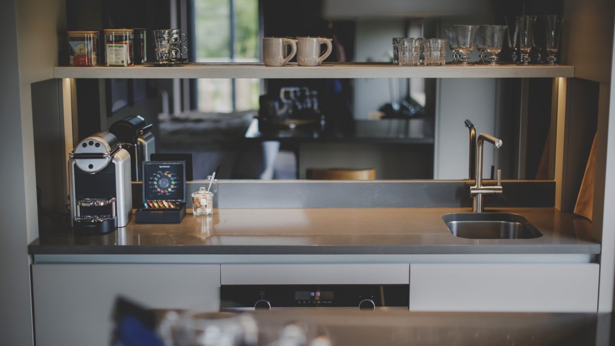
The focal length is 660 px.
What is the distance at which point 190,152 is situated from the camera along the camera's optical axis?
299 cm

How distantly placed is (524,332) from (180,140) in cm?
165

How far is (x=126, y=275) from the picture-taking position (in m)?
2.45

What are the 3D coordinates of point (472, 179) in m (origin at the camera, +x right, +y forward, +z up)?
(0.74, 2.97, -0.03)

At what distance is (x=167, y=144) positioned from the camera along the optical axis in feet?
9.78

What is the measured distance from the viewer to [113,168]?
263 cm

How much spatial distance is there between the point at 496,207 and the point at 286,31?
1.23 m

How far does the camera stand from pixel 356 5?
2.93 meters

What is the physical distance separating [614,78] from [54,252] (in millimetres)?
2117

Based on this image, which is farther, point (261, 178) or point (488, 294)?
point (261, 178)

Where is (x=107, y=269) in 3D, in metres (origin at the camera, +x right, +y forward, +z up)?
(-0.74, 2.44, -0.35)

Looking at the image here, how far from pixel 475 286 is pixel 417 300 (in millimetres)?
220

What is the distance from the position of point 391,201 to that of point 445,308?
0.66 m

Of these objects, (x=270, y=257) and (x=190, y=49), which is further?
(x=190, y=49)

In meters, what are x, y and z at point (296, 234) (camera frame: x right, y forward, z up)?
(-0.04, 2.56, -0.24)

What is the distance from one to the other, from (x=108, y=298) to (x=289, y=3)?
1458mm

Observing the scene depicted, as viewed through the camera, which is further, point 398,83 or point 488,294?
point 398,83

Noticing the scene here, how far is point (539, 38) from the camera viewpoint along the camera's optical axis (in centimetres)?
277

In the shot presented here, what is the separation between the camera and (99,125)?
9.69ft

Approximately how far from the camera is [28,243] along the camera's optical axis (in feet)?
8.00

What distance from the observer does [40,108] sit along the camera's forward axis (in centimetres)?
285
